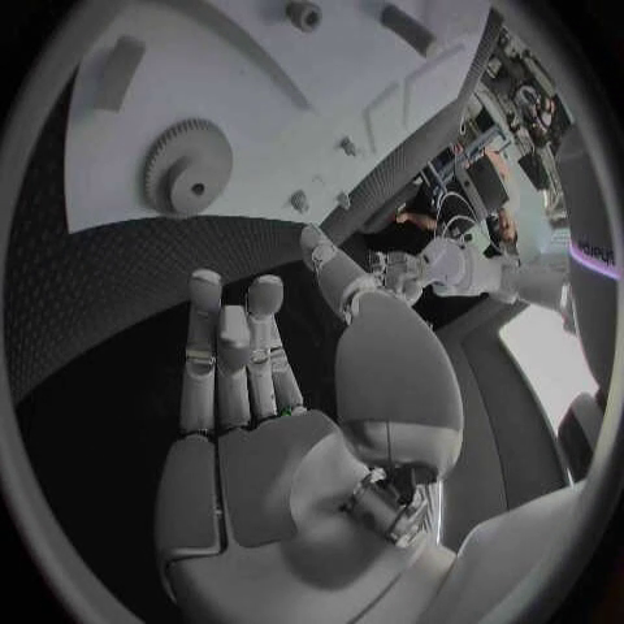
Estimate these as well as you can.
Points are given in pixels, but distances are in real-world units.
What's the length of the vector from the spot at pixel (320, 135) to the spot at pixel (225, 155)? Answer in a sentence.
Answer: The direct distance between the spot at pixel (320, 135) and the spot at pixel (225, 155) works out to 10.7cm.
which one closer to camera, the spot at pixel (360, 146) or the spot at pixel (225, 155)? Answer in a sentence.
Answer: When the spot at pixel (360, 146) and the spot at pixel (225, 155) are compared by distance to the camera, the closer is the spot at pixel (225, 155).
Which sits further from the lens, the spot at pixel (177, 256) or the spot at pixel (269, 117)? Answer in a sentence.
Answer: Between the spot at pixel (269, 117) and the spot at pixel (177, 256), the greater distance from the camera belongs to the spot at pixel (177, 256).
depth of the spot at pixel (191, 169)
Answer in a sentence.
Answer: Looking through the camera, the spot at pixel (191, 169) is about 7.2cm away.
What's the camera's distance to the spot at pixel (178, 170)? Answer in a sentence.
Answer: Looking through the camera, the spot at pixel (178, 170) is about 7.0cm away.
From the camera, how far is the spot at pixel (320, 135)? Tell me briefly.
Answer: The spot at pixel (320, 135) is at a depth of 14.2cm.
